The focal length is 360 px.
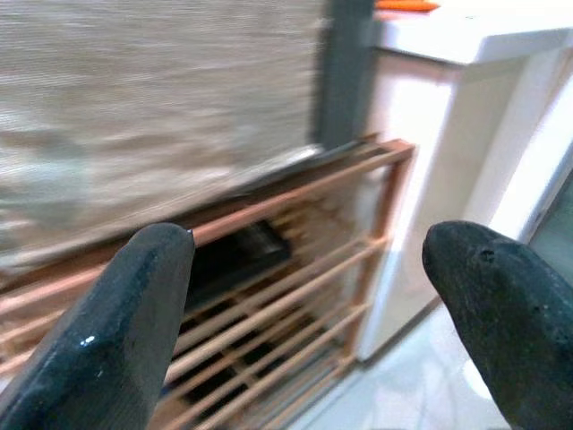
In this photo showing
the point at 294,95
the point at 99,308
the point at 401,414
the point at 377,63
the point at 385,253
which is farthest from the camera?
the point at 401,414

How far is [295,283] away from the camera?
0.57 metres

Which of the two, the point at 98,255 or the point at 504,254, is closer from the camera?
the point at 504,254

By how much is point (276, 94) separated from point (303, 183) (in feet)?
0.38

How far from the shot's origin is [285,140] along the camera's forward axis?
37.9 cm

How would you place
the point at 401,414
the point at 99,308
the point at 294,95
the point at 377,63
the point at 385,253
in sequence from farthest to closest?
the point at 401,414 → the point at 385,253 → the point at 377,63 → the point at 294,95 → the point at 99,308

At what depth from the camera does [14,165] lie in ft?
0.76

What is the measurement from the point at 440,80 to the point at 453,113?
0.168 feet

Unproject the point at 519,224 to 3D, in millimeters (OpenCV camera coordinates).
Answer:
(662, 40, 1013)

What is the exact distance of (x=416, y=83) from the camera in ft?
1.69

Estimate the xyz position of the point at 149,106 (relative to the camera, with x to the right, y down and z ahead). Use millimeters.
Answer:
(-100, -77, 268)

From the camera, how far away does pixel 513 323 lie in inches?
2.67

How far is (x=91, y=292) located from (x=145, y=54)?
9.06 inches

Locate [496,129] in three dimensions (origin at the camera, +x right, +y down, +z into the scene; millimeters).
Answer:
(393, -150, 667)

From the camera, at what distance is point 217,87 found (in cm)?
29.7

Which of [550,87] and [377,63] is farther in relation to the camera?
[550,87]

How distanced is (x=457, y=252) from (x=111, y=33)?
244 mm

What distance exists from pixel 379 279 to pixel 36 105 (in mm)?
635

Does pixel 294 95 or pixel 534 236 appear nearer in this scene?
pixel 294 95

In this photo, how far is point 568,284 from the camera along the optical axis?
0.215 feet

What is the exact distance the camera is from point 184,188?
32.2 centimetres

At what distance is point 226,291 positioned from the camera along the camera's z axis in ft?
1.63

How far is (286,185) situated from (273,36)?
16.1 centimetres
